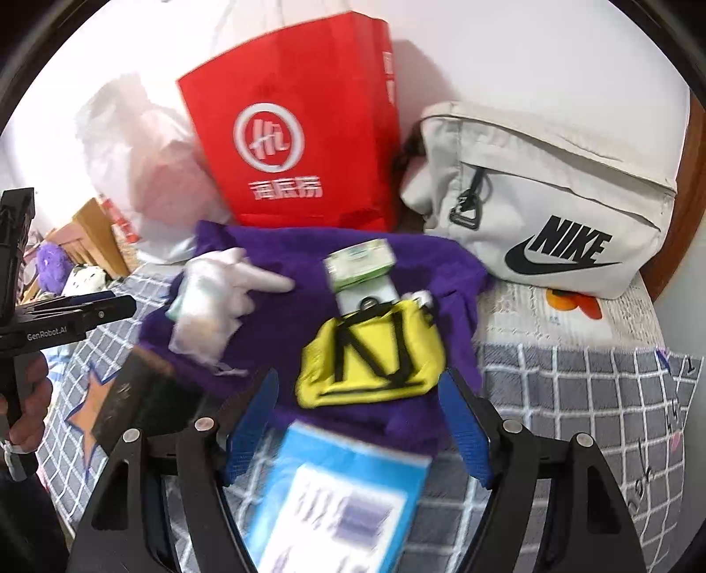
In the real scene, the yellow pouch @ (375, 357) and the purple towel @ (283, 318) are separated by 125 millimeters, point to point.
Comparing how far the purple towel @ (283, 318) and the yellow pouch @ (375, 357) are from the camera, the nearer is the yellow pouch.
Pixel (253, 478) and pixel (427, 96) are 450 millimeters apart.
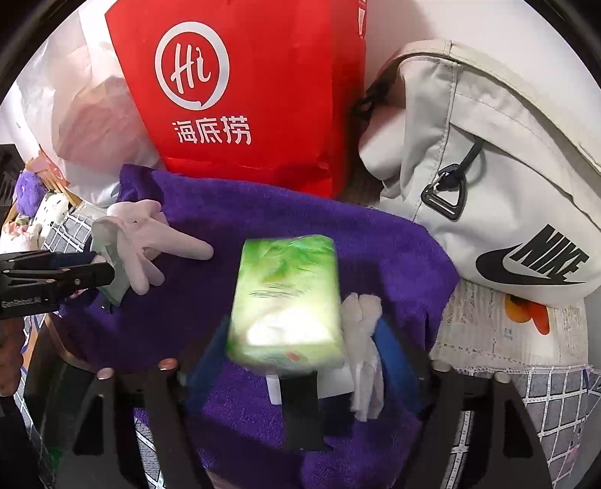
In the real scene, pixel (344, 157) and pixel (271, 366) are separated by 173 millimeters, point to point.
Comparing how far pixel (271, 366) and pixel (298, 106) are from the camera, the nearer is pixel (271, 366).
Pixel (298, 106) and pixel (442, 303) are 166 millimeters apart.
